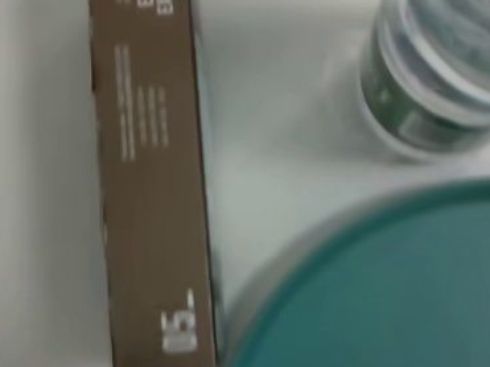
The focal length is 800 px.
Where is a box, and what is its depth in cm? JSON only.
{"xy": [155, 145], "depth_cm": 24.8}
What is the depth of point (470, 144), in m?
0.264
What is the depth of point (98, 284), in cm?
30.8
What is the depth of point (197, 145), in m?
0.246
